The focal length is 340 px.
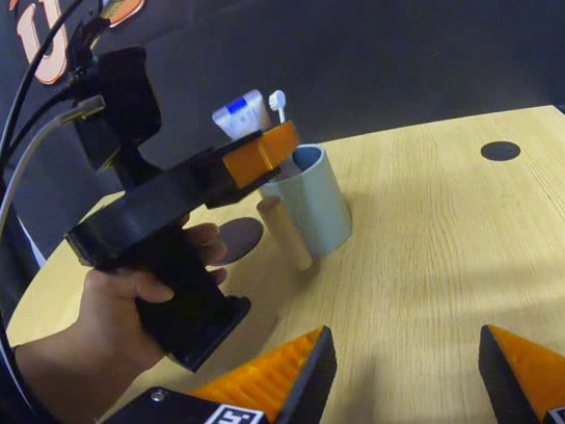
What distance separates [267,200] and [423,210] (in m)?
0.173

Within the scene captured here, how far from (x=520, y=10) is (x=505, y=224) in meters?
0.357

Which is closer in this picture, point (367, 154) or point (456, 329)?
point (456, 329)

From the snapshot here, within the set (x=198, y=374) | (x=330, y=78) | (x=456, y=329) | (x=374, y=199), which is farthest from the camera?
(x=330, y=78)

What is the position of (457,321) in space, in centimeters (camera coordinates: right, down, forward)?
(12.5, 9.8, 21.4)

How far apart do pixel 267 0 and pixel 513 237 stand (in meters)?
0.476

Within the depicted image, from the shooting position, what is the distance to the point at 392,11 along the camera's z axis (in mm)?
367

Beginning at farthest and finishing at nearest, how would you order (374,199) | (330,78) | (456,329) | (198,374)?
(330,78)
(374,199)
(198,374)
(456,329)

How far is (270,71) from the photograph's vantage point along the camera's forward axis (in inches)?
19.45

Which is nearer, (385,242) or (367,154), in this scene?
(385,242)

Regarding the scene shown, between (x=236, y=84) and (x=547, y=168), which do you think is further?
(x=236, y=84)

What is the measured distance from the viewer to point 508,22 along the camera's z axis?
0.315 metres

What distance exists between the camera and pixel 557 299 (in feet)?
0.590

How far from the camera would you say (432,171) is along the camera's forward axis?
15.04 inches

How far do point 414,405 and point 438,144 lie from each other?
389 mm

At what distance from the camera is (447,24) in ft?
1.165

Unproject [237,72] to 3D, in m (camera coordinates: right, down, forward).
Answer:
(-0.090, -0.253, 0.509)

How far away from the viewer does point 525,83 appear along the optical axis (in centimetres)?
37.9

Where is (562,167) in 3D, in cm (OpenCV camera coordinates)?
(31.6, -5.6, 28.1)

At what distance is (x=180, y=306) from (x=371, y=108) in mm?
445

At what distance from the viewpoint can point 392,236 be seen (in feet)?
1.056

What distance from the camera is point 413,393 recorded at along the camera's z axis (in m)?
0.186

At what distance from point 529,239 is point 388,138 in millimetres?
314
